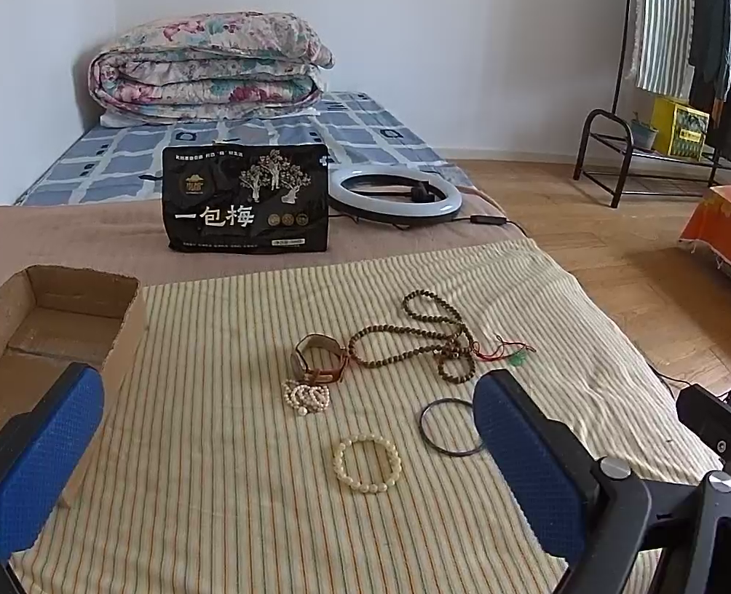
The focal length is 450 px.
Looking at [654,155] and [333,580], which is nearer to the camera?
[333,580]

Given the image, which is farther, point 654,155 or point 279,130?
point 654,155

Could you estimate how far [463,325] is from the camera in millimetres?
522

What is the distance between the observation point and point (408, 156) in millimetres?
1081

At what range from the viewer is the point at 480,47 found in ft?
5.766

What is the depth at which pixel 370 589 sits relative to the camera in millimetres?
279

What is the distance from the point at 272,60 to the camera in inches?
45.86

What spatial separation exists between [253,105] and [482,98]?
1.170m

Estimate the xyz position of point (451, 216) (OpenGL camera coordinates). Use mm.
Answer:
(151, 135, -759)

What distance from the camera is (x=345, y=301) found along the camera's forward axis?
54.8 centimetres

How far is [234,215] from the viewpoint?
598 millimetres

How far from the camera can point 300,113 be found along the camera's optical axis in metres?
1.318

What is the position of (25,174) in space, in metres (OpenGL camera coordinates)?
(-0.745, 0.258, -0.759)

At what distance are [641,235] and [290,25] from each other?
1541 mm

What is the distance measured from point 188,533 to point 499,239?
24.63 inches

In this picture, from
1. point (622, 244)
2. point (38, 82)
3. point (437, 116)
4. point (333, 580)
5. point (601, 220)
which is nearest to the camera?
point (333, 580)

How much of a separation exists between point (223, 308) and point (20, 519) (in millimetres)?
469

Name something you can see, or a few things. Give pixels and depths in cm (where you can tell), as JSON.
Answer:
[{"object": "open cardboard box", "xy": [28, 357], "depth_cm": 38.2}, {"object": "cream bead bracelet", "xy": [366, 465]}, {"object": "folded flowery quilt", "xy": [210, 66], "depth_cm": 112.7}, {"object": "small white bead bracelet", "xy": [306, 399]}, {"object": "reddish strap", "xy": [321, 357], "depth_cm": 47.0}, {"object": "white ring light", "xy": [394, 195]}]
